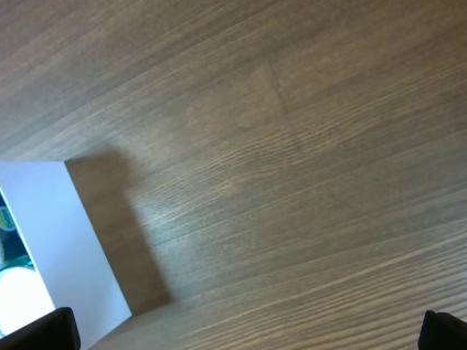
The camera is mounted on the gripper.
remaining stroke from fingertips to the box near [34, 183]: 9.8 in
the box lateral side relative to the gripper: left
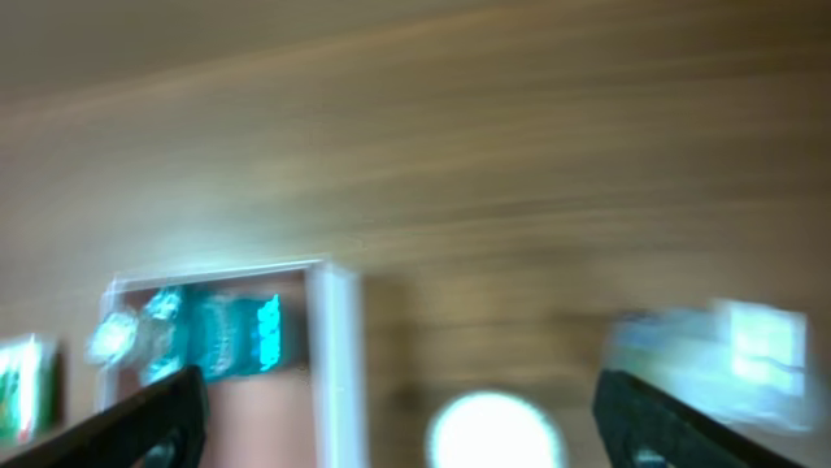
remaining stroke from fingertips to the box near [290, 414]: 8.7 in
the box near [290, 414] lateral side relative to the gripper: left
